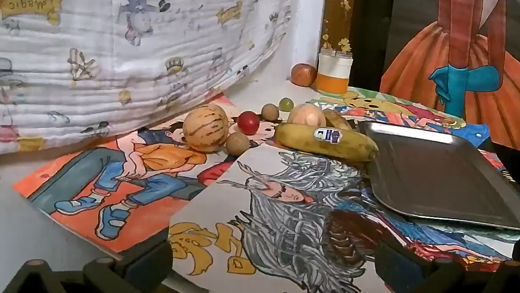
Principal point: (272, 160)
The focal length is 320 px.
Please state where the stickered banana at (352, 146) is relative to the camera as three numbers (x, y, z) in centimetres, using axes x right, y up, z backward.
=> (9.1, 2.0, -35.8)
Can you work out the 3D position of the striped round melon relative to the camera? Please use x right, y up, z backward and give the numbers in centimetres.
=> (-7.2, 3.9, -32.9)
